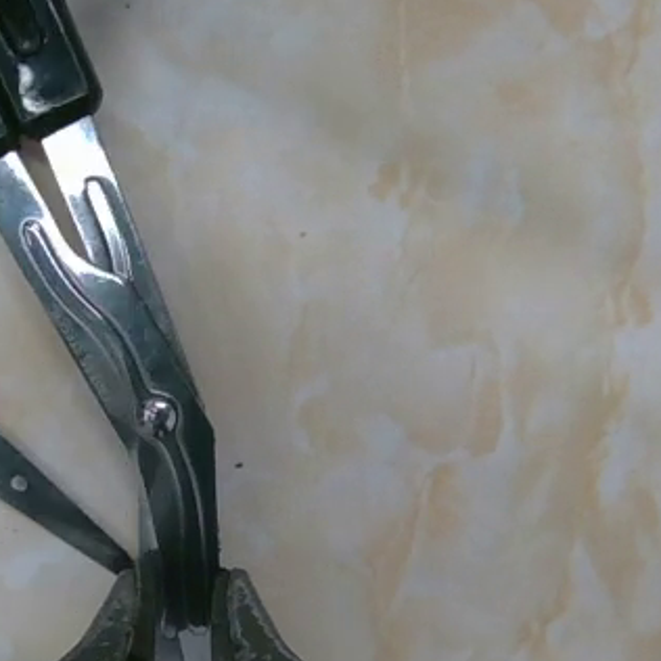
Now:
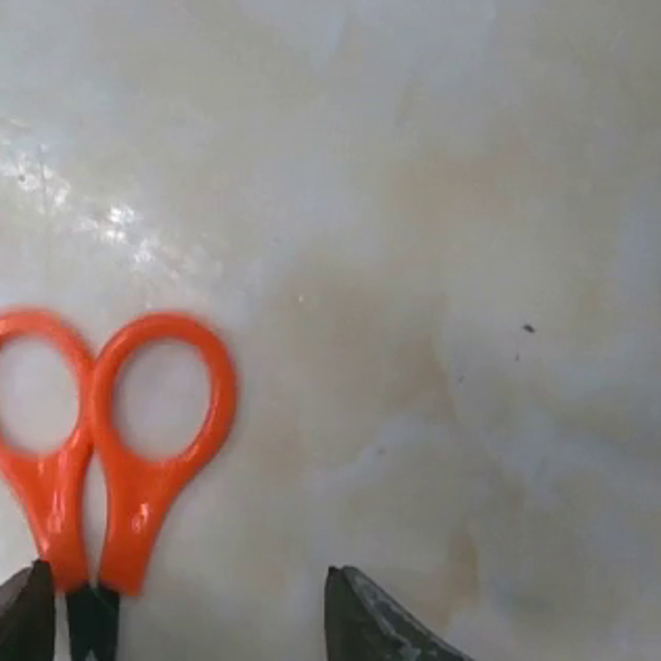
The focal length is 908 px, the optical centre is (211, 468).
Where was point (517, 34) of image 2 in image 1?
out of view
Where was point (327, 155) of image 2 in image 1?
out of view
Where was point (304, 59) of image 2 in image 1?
out of view
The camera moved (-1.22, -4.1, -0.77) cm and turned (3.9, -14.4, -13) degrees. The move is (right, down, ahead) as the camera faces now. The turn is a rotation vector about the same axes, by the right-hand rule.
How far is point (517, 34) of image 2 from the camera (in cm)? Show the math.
Match in image 1: out of view, so can't triangulate
Estimated depth ≈ 14.0 cm
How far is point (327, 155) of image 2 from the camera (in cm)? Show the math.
Match in image 1: out of view, so can't triangulate
Estimated depth ≈ 14.4 cm
